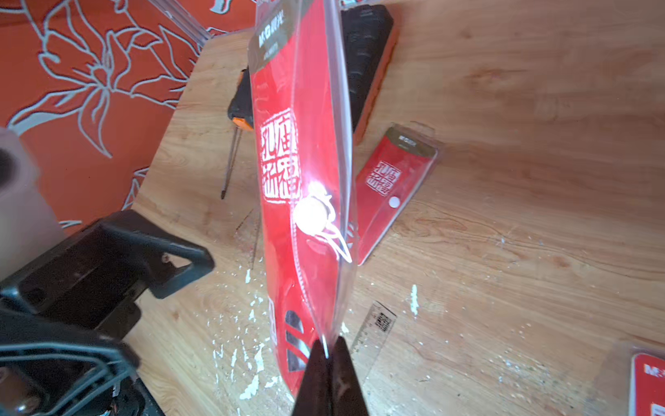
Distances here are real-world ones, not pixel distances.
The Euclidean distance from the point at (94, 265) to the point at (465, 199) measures thirty-three centimetres.
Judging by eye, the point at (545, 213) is twenty-six centimetres from the camera.
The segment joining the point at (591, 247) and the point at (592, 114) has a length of twelve centimetres.
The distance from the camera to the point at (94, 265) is seventeen centimetres.
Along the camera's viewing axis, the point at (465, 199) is thirty centimetres out.
